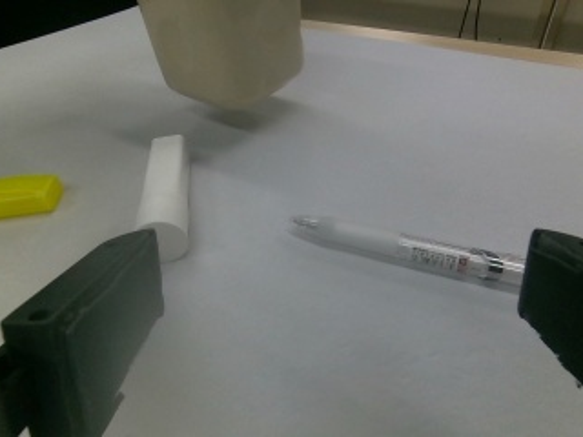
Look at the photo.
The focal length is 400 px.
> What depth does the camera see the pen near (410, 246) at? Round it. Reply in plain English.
From where the picture was taken, the pen near (410, 246) is about 17 cm away.
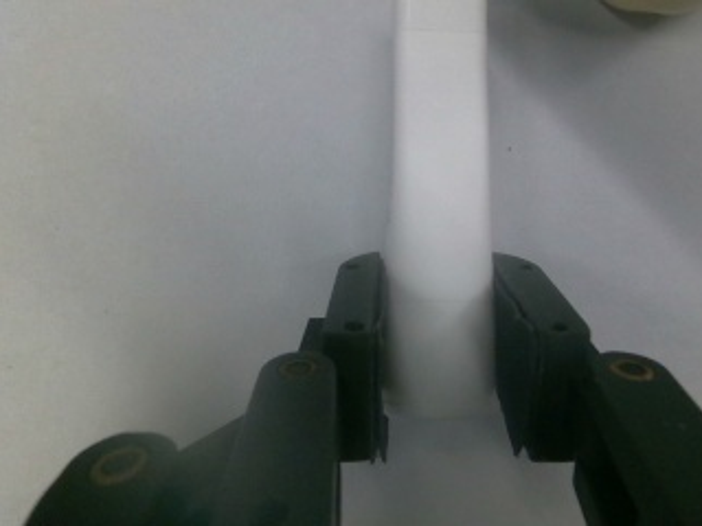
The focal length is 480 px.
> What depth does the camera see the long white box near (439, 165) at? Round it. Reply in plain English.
From where the picture was taken, the long white box near (439, 165) is about 8 cm away.
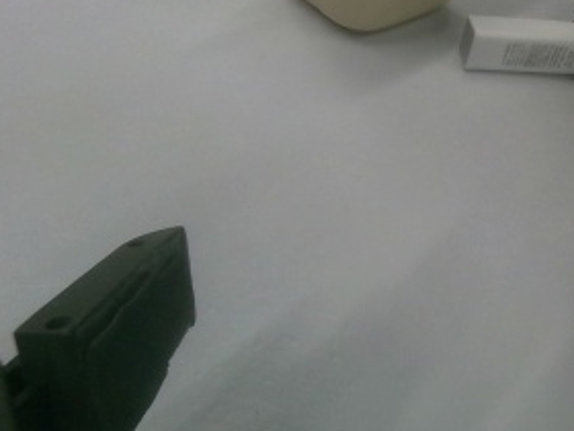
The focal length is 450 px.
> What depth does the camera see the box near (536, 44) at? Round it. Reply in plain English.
From where the picture was taken, the box near (536, 44) is about 19 cm away.
